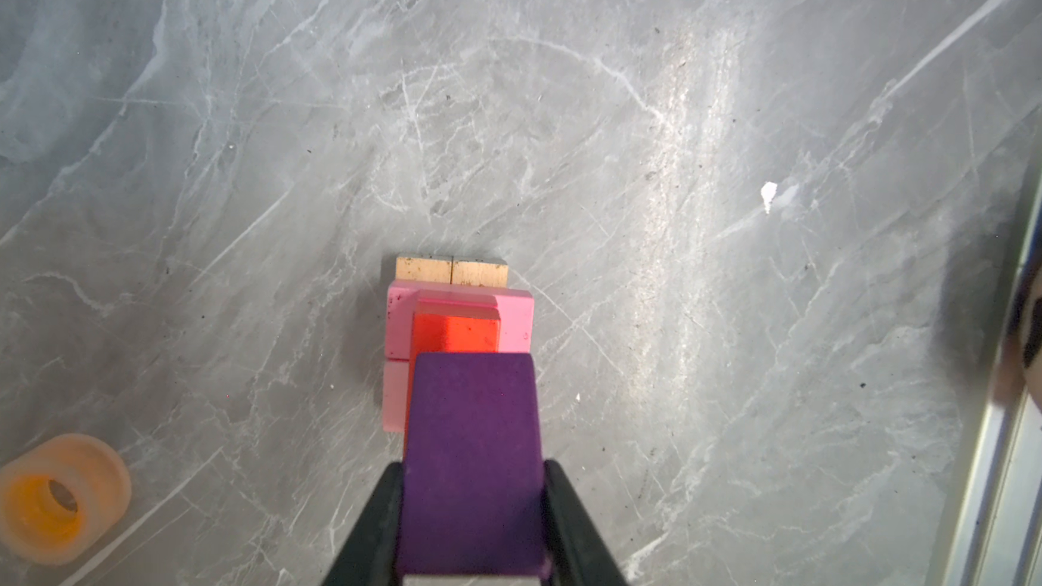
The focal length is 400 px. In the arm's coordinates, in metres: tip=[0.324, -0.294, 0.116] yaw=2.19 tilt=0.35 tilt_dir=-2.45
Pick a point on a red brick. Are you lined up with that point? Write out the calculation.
Red brick: at (456, 332)
Spot straight below the gripper: (469, 488)
Offset right in the image: about -0.006 m
Offset up in the image: about 0.023 m
Image right, in the arm's axes = (cos(yaw), sin(yaw)) = (cos(2.19), sin(2.19)) = (-0.580, 0.814)
Image up, in the arm's axes = (-sin(yaw), cos(yaw)) = (-0.814, -0.580)
Move = offset right * image right + offset up * image up = -0.006 * (-0.580, 0.814) + 0.023 * (-0.814, -0.580) = (-0.015, -0.018) m
Target = tip + move = (0.324, -0.294) + (-0.015, -0.018) = (0.309, -0.312) m
Length of the move = sqrt((-0.015)^2 + (-0.018)^2) = 0.023 m
Lined up (within 0.02 m)? 0.023 >= 0.02, so no
